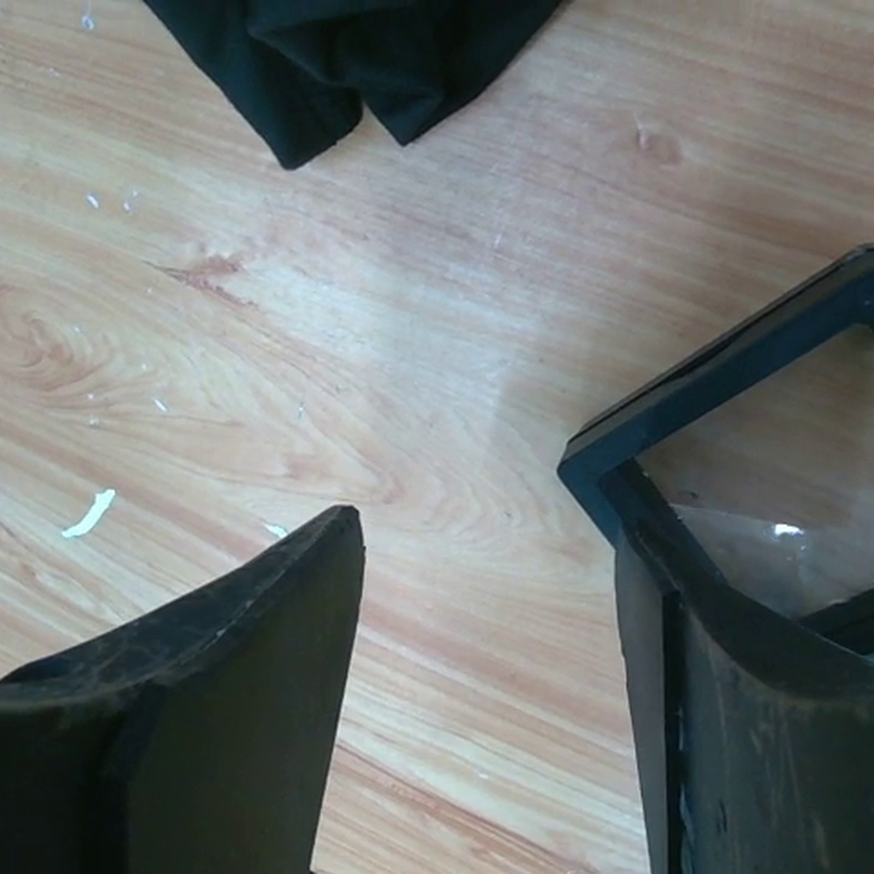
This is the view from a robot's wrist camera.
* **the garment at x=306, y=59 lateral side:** Left.
